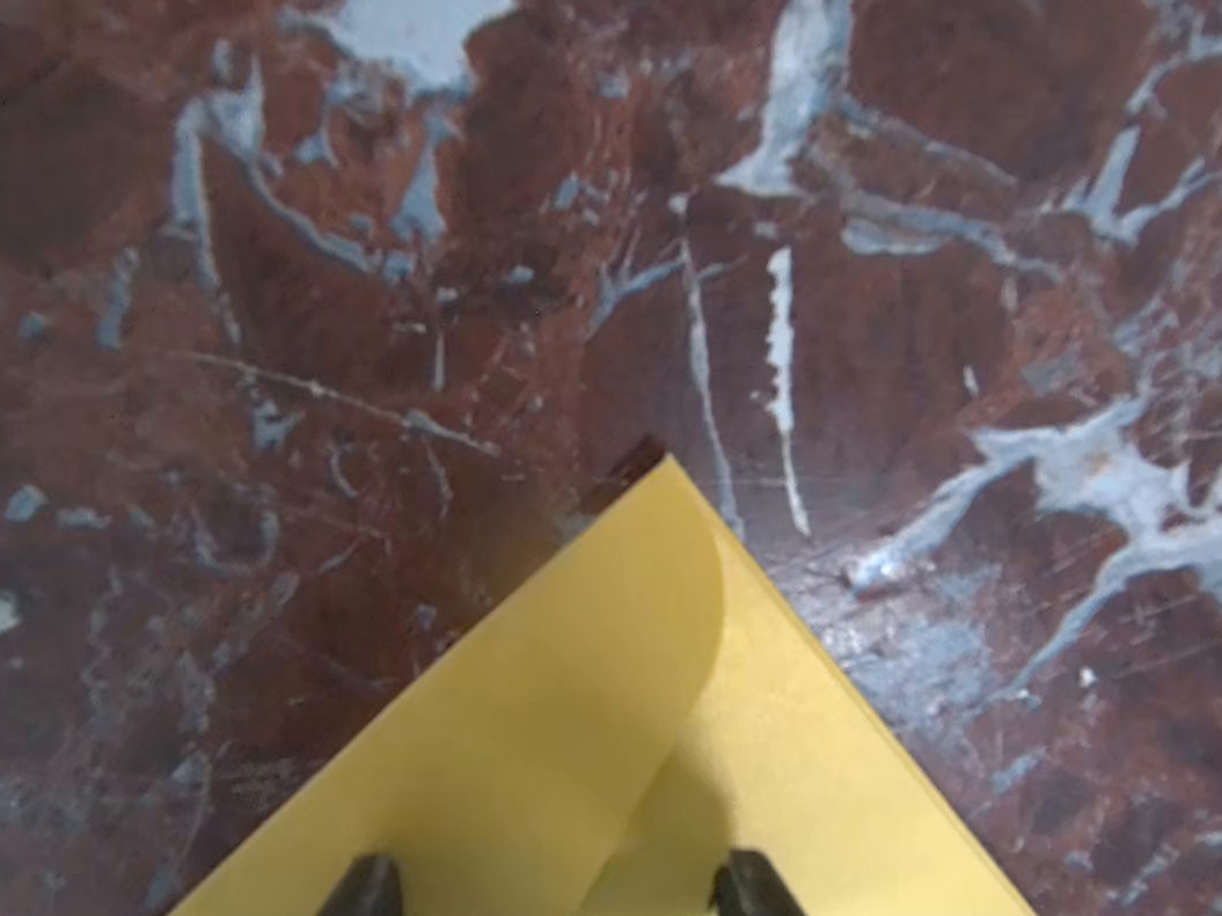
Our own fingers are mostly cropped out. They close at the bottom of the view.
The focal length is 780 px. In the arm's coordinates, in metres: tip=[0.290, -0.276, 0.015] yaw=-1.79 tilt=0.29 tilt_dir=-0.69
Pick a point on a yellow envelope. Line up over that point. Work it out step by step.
Yellow envelope: pixel (774, 782)
Going straight down, the gripper lands at: (556, 875)
Offset right in the image ≈ 0.027 m
Offset up in the image ≈ 0.010 m
Image right, in the arm's axes = (cos(yaw), sin(yaw)) = (cos(-1.79), sin(-1.79)) = (-0.217, -0.976)
Image up, in the arm's axes = (-sin(yaw), cos(yaw)) = (0.976, -0.217)
Move = offset right × image right + offset up × image up = 0.027 × (-0.217, -0.976) + 0.010 × (0.976, -0.217) = (0.004, -0.029) m
Goal = tip + move = (0.290, -0.276) + (0.004, -0.029) = (0.294, -0.305) m
Length of the move = √(0.004² + (-0.029)²) = 0.029 m
Already lined up (within 0.02 m)? 0.029 ≥ 0.02, so no
